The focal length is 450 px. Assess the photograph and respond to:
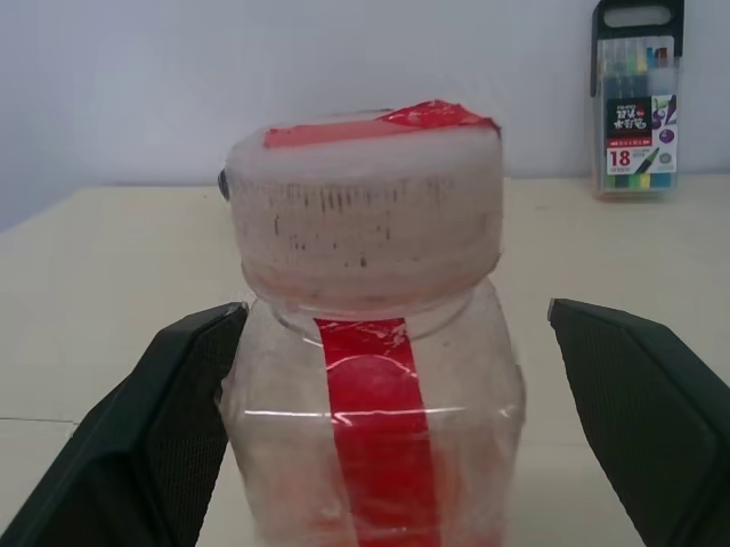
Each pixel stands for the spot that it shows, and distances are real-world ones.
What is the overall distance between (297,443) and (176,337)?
2.6 cm

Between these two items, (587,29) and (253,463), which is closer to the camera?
(253,463)

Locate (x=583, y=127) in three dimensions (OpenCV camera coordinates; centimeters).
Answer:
(24.0, -16.4, 49.3)

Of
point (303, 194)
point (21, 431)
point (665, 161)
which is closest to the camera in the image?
point (303, 194)

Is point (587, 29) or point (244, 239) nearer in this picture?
point (244, 239)

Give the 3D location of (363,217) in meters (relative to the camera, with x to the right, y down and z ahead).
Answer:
(0.000, -0.008, 0.061)

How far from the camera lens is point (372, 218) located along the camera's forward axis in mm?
61

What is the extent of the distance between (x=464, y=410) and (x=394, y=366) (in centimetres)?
1.3

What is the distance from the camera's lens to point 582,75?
470mm

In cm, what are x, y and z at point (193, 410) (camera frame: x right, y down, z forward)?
(-2.7, 2.1, 7.0)

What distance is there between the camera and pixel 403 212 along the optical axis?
0.197ft

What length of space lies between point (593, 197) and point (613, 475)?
17.49 inches

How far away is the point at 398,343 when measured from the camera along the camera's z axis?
0.073 meters

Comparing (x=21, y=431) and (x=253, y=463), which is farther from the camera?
(x=21, y=431)

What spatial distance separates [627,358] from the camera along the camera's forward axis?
0.073 m

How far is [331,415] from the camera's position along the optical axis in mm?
70

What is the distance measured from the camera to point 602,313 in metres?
0.083

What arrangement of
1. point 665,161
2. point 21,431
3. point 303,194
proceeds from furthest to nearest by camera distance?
point 665,161
point 21,431
point 303,194

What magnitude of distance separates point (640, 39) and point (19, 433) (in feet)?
1.890

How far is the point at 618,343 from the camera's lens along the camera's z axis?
7.6 cm

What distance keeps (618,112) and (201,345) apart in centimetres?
47.4

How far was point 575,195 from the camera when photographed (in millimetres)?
470

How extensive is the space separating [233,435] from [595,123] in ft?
1.575
